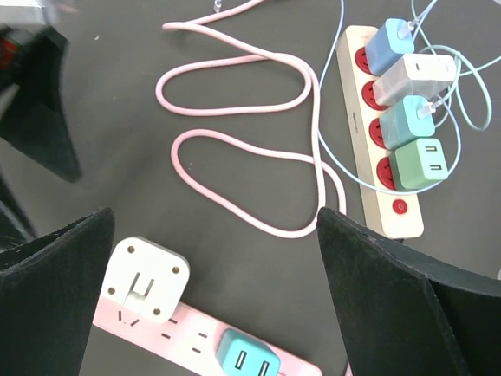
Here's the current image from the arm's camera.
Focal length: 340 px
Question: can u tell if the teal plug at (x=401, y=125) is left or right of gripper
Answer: right

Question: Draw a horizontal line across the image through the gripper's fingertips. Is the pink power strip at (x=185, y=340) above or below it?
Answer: below

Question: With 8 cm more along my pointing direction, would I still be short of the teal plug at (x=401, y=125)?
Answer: yes

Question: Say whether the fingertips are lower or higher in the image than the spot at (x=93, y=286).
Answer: higher

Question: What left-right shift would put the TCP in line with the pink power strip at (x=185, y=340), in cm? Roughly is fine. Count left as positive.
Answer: +3

